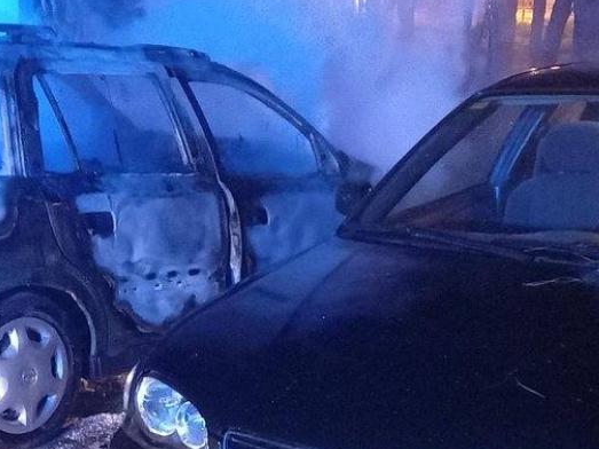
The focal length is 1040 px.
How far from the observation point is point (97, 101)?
199 inches

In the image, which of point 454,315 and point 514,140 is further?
point 514,140

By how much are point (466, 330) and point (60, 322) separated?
196 centimetres

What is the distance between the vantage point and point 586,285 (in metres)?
3.19

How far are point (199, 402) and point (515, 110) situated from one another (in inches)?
102

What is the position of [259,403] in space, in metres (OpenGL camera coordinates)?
(-0.10, -0.46, -2.64)

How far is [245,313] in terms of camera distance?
10.4 ft

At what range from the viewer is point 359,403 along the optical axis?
2579 millimetres

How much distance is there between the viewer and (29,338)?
412 centimetres

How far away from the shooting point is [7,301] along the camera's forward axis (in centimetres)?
397

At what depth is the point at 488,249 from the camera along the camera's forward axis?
139 inches

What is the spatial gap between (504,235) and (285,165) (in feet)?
5.96

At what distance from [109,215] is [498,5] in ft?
57.4

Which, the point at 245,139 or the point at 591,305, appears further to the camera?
the point at 245,139

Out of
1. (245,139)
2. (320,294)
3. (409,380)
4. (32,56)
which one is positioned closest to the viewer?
(409,380)

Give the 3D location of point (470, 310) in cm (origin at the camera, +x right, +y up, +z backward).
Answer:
(49, -25, -304)

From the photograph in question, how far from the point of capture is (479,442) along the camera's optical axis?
2.41 m

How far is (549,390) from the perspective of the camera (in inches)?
102

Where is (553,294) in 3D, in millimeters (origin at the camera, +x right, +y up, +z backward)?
(755, -213, -3132)

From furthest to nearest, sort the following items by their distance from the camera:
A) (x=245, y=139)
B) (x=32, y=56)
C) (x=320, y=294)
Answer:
(x=245, y=139) → (x=32, y=56) → (x=320, y=294)

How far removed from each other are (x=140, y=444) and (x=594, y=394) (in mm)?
1251

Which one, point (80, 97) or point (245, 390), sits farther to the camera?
point (80, 97)

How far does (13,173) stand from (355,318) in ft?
5.56
